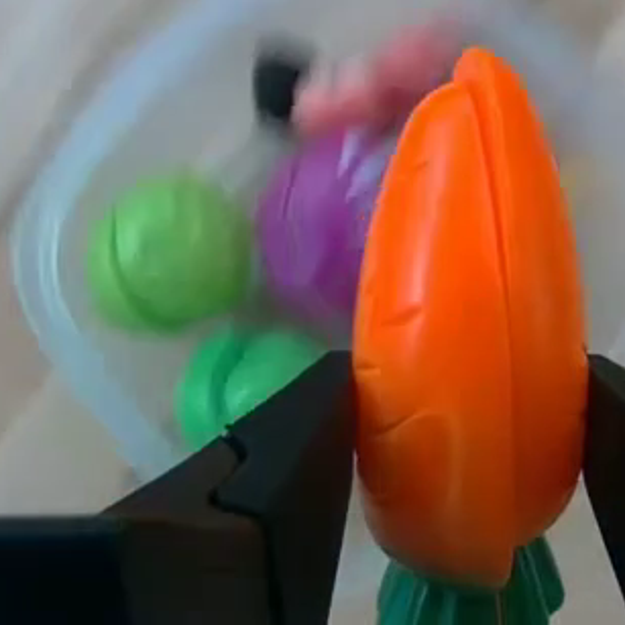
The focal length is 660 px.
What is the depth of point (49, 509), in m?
0.239
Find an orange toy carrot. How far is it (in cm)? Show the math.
Pixel: (467, 355)
Edges: (357, 319), (581, 319)
Apparent span = 581 - 357 = 224 px
Physical span ≈ 3.2 cm
Depth = focal length × physical span / apparent span = 660 × 3.2 / 224 = 9.4 cm
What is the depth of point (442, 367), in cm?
8.8
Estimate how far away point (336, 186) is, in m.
0.191
